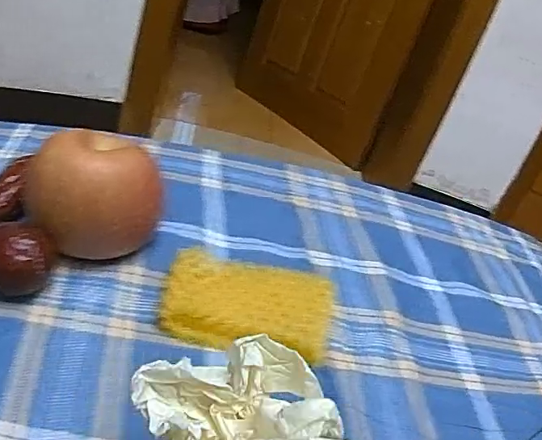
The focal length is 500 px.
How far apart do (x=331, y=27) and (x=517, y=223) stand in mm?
1125

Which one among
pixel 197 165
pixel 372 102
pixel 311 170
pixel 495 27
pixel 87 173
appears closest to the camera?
pixel 87 173

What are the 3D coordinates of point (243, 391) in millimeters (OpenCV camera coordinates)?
(-7, 42, 115)

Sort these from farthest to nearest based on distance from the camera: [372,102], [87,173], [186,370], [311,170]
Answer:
[372,102], [311,170], [87,173], [186,370]

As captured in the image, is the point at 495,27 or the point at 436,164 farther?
the point at 436,164

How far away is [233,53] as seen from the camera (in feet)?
9.384

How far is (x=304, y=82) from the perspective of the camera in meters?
2.041

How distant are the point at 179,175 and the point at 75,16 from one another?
127.9 cm

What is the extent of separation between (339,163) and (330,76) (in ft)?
1.181

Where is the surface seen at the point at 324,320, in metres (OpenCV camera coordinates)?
(0.027, 0.050, 0.245)

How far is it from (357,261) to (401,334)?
0.066m

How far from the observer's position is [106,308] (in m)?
0.228

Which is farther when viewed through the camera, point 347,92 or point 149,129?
point 347,92

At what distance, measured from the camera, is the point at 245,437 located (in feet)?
0.344

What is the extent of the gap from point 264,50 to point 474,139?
3.416ft

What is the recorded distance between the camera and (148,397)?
4.47 inches

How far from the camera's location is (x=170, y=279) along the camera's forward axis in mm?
239

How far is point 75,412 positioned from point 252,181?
9.07 inches

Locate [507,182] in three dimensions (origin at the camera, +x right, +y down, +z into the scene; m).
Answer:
(0.852, -0.177, 1.671)

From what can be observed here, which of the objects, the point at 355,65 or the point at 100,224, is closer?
the point at 100,224

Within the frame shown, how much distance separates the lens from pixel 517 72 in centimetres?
144.2

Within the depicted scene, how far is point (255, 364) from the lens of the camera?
11.9 centimetres

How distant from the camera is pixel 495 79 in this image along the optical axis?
1.460m
